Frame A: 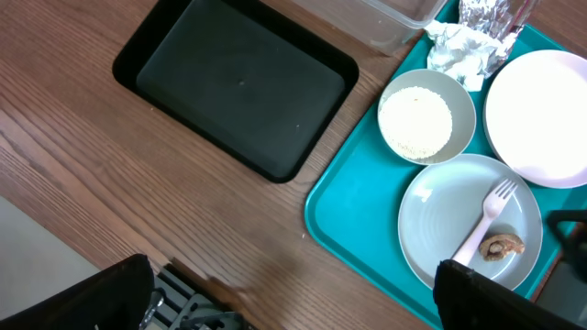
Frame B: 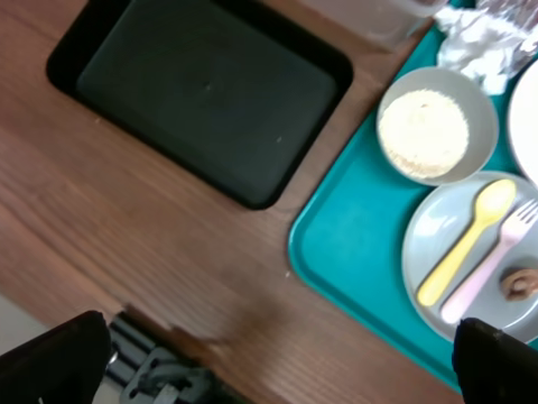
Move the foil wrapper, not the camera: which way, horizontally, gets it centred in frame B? left
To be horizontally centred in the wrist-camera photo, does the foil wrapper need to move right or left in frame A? left
